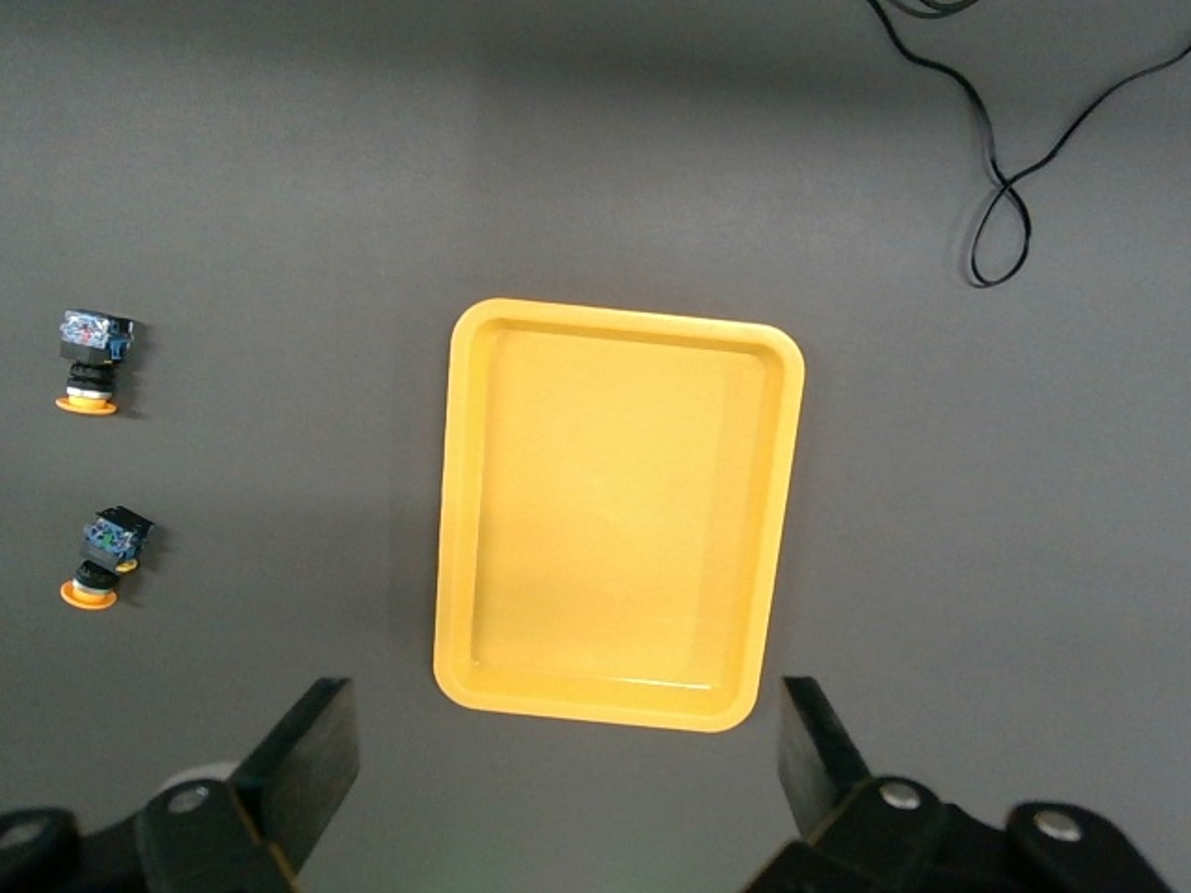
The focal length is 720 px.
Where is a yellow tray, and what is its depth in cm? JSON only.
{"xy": [622, 441], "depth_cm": 57.2}
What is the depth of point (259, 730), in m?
0.631
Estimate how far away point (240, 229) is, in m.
0.553
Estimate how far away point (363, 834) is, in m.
0.647
